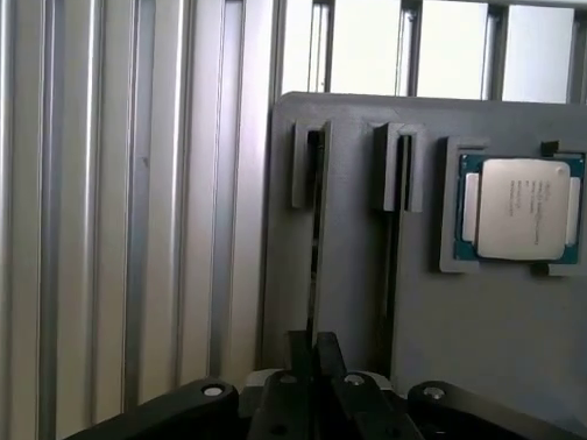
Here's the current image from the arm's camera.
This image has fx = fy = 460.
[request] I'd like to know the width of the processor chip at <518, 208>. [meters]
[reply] Around 0.051 meters.
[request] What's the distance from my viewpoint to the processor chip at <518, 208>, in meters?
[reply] Around 0.189 meters.
